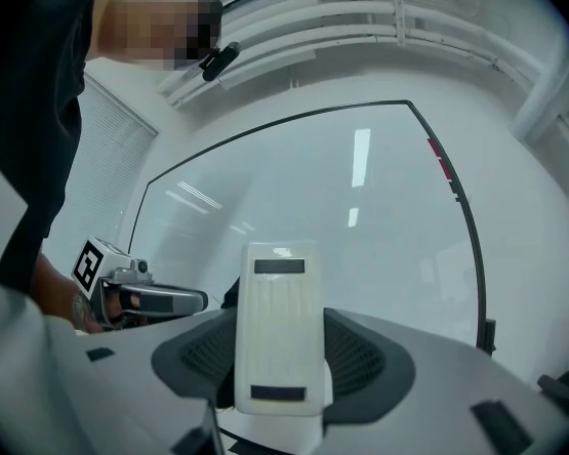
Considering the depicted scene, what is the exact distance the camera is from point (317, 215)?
1.007ft

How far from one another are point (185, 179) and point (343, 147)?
0.557 m

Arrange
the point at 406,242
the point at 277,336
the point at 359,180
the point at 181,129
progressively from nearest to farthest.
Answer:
the point at 277,336, the point at 406,242, the point at 359,180, the point at 181,129

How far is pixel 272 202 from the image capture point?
0.352m

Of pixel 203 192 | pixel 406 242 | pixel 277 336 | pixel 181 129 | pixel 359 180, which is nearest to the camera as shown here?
pixel 277 336

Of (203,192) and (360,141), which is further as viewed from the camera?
(203,192)

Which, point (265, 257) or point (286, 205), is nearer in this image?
point (265, 257)

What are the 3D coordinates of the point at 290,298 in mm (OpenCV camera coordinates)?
(4, 43, 89)

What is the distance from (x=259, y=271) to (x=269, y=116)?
1.219m

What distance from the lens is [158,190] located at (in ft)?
1.976

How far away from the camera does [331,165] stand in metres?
0.331

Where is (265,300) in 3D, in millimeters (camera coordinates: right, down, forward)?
(-12, 44, 88)

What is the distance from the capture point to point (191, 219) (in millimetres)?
433

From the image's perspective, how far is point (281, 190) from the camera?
13.94 inches

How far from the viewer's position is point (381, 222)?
26.0cm

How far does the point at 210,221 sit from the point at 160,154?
125.3cm

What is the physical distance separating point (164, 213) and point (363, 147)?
0.689 meters

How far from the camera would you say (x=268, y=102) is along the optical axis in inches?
41.52

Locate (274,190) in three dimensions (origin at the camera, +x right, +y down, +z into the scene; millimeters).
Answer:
(-24, -89, 361)

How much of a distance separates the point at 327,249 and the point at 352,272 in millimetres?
60

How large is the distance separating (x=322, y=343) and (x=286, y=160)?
0.385 metres

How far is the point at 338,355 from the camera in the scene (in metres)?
0.067
